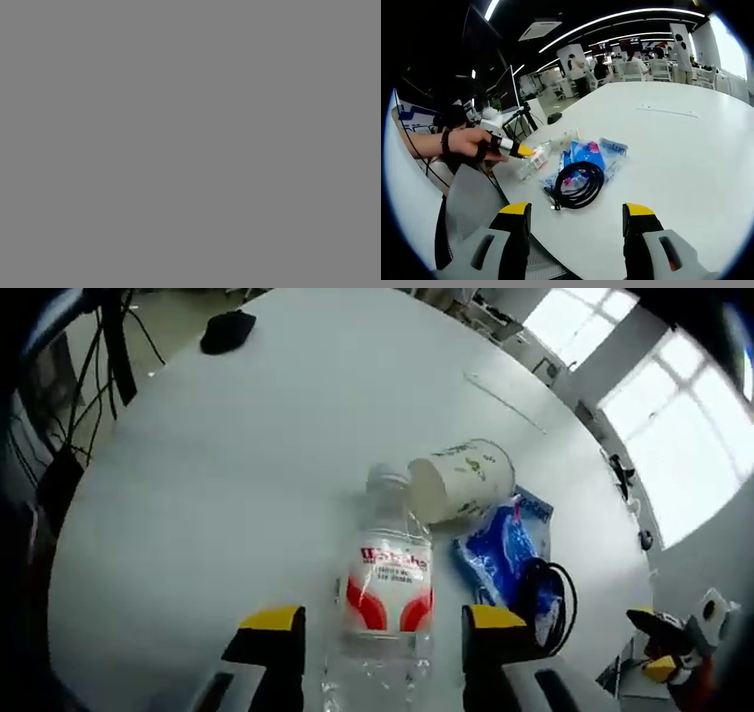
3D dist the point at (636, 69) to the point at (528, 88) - 390.1cm
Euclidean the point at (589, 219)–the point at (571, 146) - 19.8cm
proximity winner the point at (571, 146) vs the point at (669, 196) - The point at (669, 196)
